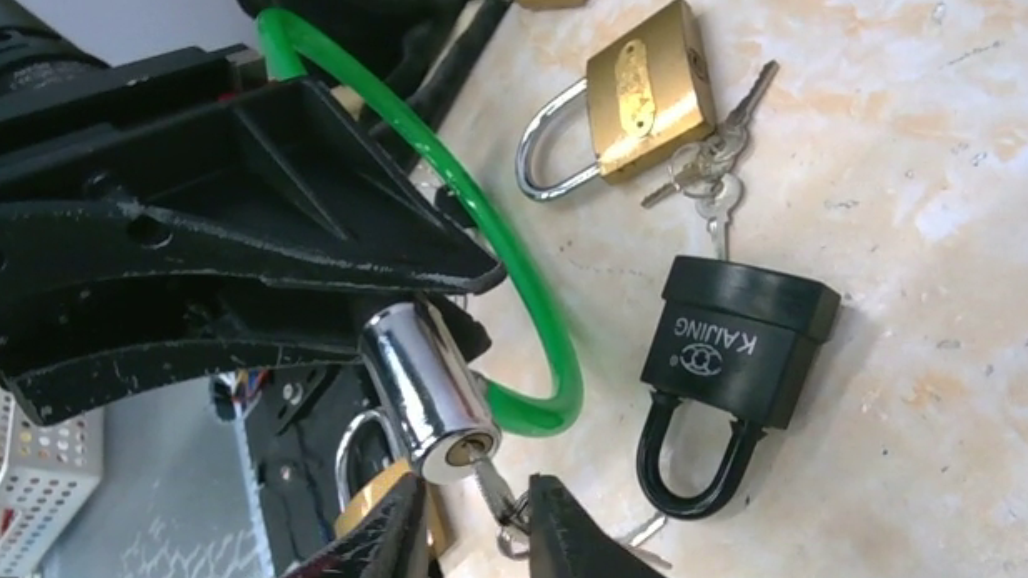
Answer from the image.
Prompt: The brass padlock located at [645, 87], length end to end, in cm?
Response: About 10.0 cm.

Prompt: Am I right that the black padlock located at [748, 317] is wider than 10 cm? Answer yes or no.
Response: No.

Prompt: The black padlock located at [748, 317], length end to end, in cm?
Response: 8.5 cm or so.

Prompt: how far apart the brass padlock located at [645, 87] and the key located at [720, 204]
Answer in cm.
Response: roughly 6.3 cm

Prompt: So which is further, the brass padlock located at [645, 87] or the black padlock located at [748, 317]?
Response: It would be the brass padlock.

